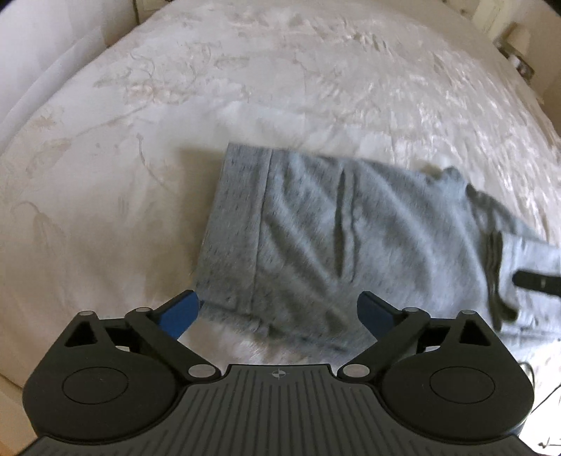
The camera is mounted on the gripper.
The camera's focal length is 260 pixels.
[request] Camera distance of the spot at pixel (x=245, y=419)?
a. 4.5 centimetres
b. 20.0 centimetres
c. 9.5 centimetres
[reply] a.
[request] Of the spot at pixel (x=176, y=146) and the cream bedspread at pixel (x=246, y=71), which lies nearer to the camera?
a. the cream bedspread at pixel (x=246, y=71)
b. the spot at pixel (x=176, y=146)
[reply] b.
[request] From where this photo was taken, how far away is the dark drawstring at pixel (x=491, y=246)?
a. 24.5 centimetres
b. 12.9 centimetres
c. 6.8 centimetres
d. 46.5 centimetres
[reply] a.
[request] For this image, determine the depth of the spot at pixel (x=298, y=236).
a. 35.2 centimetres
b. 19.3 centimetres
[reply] b.
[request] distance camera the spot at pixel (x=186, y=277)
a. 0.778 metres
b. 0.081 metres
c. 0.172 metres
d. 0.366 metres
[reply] c.
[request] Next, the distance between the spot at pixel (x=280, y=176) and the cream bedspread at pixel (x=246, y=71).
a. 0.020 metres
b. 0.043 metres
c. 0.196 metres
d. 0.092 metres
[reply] c.
